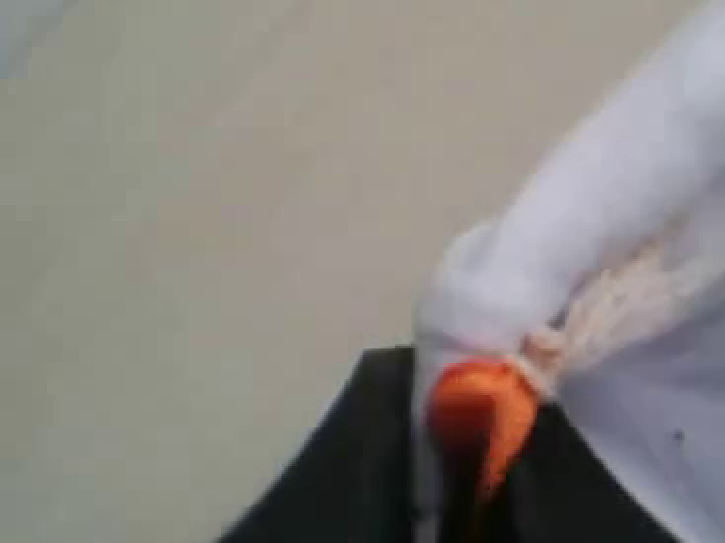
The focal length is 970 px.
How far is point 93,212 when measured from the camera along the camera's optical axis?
0.36 meters

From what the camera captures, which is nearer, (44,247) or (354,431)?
(354,431)

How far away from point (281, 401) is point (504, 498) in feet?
0.66

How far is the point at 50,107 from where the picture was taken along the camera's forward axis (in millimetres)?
393

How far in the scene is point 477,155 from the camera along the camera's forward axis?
27.0 cm

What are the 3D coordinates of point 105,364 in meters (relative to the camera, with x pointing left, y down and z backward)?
(0.085, 0.030, -0.338)

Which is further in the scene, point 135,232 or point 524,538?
point 135,232

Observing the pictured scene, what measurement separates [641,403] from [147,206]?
20.0 cm

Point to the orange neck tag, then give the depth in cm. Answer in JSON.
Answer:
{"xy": [479, 413], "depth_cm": 9.4}

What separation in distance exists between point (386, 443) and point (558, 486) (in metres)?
0.02

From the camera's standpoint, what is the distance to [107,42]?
382 millimetres

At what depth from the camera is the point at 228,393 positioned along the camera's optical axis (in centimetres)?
30.3

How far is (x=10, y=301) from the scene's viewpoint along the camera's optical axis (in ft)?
1.24

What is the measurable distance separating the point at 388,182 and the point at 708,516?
133 mm

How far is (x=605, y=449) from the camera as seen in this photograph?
20.8 cm

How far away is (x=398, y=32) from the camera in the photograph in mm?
298

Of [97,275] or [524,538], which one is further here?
[97,275]

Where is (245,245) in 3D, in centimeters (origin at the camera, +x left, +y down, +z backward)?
(3.7, -0.8, -31.4)
